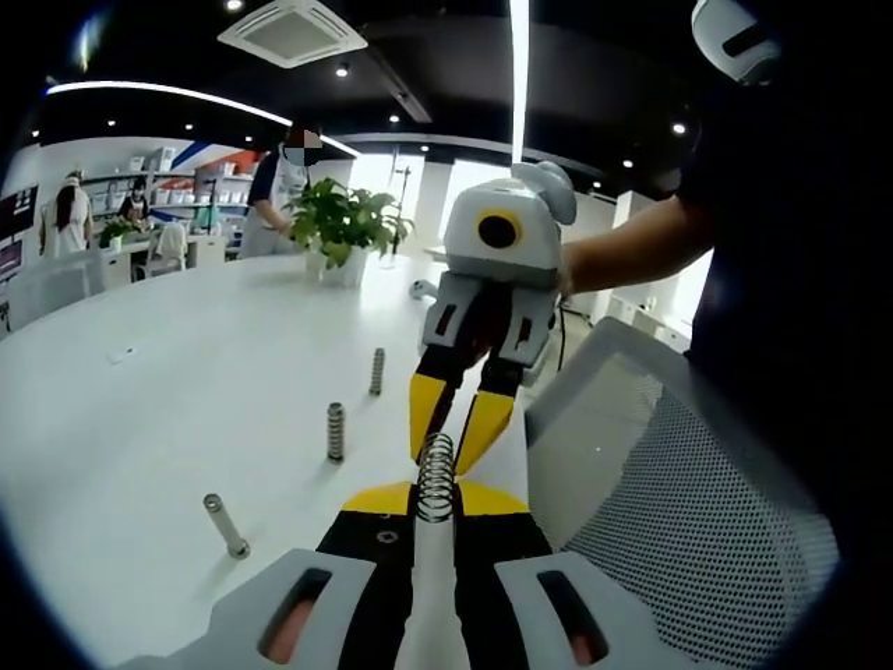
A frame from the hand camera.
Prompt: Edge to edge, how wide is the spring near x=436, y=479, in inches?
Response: 0.6 inches

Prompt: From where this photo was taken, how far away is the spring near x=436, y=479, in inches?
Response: 4.6 inches

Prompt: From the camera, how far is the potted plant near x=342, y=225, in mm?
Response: 754 millimetres

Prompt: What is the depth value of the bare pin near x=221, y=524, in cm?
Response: 11.1 centimetres

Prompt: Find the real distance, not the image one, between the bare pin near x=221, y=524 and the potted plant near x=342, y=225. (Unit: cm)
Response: 79.7 centimetres

